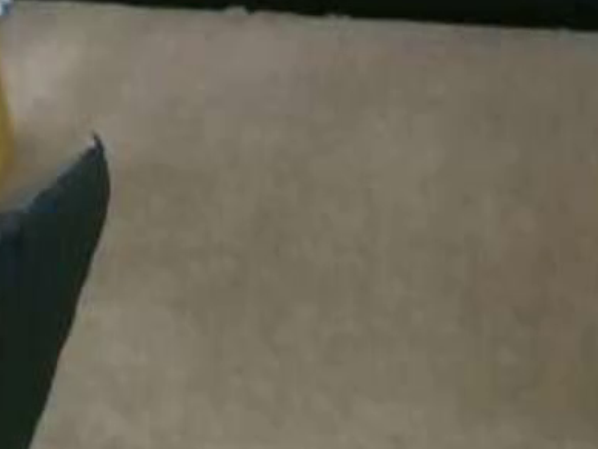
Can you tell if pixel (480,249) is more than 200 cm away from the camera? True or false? False.
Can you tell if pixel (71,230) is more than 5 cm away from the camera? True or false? True.
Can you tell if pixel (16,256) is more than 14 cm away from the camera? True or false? False.
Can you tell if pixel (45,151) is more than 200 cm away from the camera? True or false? False.
